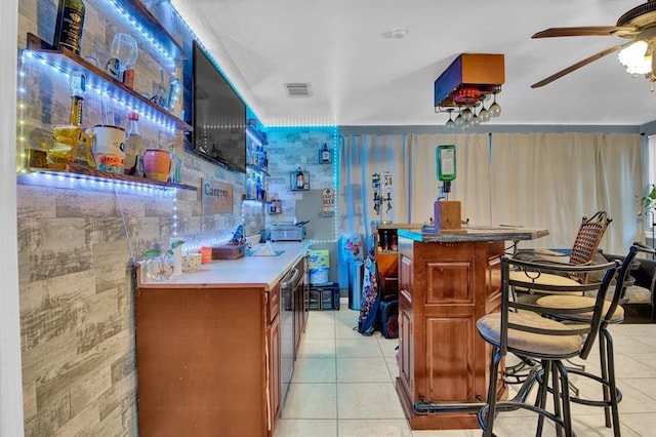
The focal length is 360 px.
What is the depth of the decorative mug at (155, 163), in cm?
169.4
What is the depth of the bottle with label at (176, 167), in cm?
201.6
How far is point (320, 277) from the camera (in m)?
4.832
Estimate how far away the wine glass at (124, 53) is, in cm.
150.9
